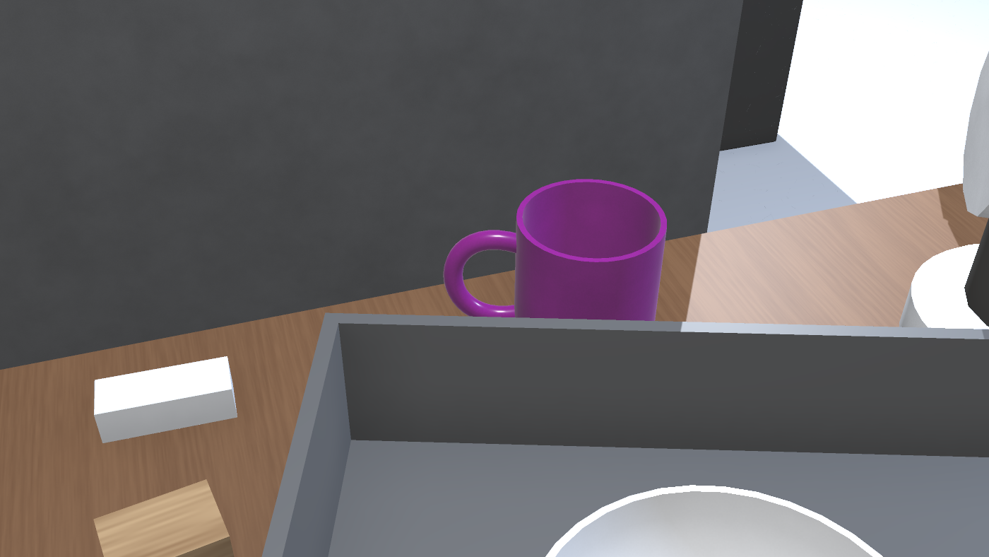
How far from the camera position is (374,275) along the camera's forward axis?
100.4 cm

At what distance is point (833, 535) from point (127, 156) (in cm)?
66.5

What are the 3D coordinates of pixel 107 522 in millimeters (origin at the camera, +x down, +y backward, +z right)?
(100, -423, -159)

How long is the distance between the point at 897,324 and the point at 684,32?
465 mm

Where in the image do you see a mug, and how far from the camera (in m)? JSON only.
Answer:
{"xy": [576, 232], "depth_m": 0.552}

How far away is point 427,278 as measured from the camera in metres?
1.027

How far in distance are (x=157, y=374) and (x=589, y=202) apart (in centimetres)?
23.5

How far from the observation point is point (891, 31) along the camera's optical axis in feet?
9.304

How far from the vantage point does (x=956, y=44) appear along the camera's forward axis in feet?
9.079

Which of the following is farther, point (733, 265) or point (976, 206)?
point (733, 265)

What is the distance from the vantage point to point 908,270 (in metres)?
0.611

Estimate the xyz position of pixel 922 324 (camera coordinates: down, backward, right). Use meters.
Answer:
(0.023, -0.524, 0.217)

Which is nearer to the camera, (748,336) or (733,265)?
(748,336)

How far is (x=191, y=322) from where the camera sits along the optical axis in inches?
38.09

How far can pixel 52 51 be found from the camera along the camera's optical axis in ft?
2.576

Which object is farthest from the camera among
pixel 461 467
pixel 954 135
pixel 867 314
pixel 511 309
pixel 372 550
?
pixel 954 135

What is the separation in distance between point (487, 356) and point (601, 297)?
67mm

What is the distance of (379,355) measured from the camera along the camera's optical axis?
1.510ft
